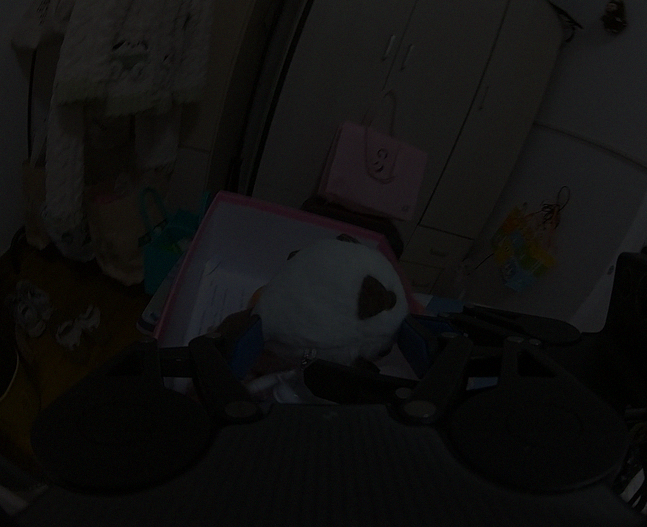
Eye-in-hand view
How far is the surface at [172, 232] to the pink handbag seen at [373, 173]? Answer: about 69 cm
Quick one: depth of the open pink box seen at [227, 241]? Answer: about 35 cm
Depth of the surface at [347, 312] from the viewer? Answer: about 14 cm
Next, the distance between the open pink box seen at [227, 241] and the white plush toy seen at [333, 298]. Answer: about 25 cm
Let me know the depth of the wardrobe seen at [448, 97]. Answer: about 92 cm
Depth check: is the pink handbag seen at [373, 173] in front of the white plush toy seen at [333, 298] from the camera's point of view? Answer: no
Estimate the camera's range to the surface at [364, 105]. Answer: about 92 cm
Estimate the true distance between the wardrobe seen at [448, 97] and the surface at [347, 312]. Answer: about 109 cm
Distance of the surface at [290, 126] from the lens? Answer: about 94 cm
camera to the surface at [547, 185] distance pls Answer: about 94 cm
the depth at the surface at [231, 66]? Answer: about 87 cm
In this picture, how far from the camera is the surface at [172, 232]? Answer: about 94 cm
